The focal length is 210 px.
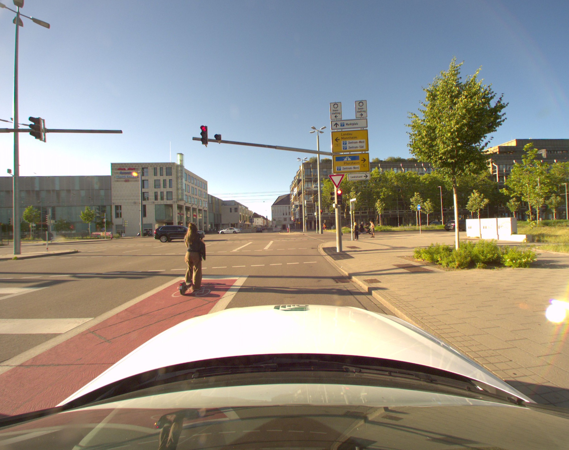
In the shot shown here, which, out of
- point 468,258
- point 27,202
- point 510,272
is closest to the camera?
point 510,272

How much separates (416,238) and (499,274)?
43.8 feet

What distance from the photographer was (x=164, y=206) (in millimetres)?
62082

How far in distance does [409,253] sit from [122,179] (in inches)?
2931

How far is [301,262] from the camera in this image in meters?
8.61

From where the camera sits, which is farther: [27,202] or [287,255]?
[27,202]

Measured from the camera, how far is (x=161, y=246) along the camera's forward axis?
17062 millimetres

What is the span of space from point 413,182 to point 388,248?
56153 mm

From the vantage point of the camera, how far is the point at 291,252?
11.6 metres

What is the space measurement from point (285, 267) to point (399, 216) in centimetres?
7066

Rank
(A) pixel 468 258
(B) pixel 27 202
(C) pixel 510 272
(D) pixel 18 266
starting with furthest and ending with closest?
1. (B) pixel 27 202
2. (D) pixel 18 266
3. (A) pixel 468 258
4. (C) pixel 510 272

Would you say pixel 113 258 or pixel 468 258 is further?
pixel 113 258

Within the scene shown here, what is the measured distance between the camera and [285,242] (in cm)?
1835

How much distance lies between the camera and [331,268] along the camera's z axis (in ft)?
23.8

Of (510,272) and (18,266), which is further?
(18,266)

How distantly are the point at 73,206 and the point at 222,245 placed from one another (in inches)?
2736

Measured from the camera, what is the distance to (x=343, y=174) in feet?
36.8

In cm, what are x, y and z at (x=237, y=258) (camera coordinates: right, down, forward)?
(-236, 157, 985)

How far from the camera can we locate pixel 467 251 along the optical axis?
6727 millimetres

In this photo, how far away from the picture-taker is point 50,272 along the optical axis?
7.32 m

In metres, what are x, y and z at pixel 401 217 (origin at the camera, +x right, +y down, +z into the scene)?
(37.30, -1.98, 70.42)

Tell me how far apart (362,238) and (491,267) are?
1428 centimetres

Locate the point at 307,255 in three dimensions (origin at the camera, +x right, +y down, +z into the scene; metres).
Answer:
(0.95, 1.54, 10.41)
